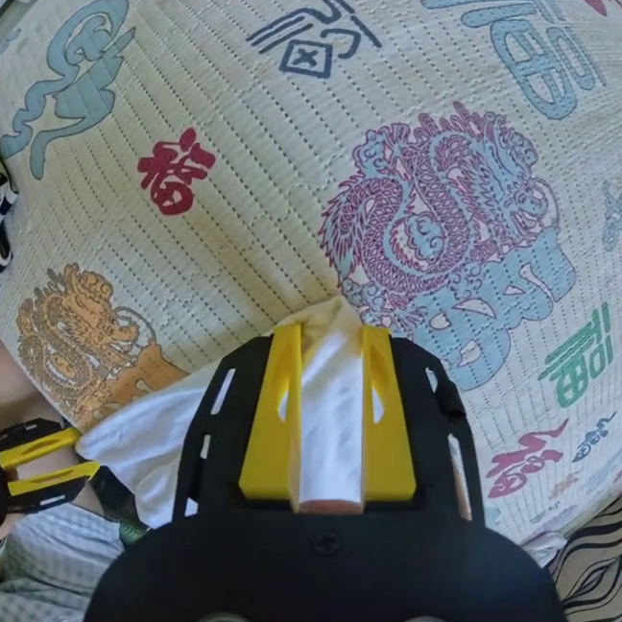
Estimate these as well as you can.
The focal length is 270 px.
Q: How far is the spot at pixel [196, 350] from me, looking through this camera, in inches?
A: 9.1
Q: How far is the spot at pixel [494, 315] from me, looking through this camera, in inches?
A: 8.4
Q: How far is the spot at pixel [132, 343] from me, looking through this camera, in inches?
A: 9.1
